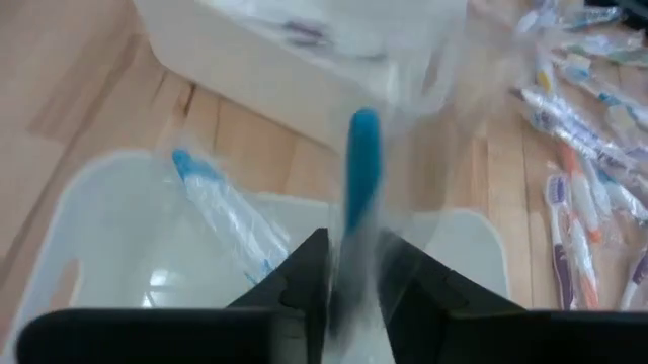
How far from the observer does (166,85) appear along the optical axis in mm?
222

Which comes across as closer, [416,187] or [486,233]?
[486,233]

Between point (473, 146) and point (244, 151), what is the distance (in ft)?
0.678

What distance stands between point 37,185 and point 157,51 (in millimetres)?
105

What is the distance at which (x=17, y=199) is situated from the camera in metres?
0.175

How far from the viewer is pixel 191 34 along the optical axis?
0.595ft

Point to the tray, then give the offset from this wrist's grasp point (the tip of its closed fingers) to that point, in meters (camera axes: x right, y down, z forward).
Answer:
(123, 254), offset (-0.116, 0.017, 0.060)

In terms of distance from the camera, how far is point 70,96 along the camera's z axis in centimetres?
20.0

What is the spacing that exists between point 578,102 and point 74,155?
1.583 feet

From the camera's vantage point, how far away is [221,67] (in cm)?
20.2

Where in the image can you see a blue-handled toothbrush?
[359,182]

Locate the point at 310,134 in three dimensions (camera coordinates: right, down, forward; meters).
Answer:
(-0.012, -0.037, 0.243)

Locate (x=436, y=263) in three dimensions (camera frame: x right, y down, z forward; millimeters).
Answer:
(27, 19, 79)

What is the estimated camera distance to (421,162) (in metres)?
0.274

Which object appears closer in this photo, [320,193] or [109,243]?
[109,243]

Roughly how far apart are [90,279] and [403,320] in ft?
0.428

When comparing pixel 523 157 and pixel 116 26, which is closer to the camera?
pixel 116 26

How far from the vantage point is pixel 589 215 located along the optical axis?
32.0 cm

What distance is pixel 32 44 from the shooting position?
0.663 feet
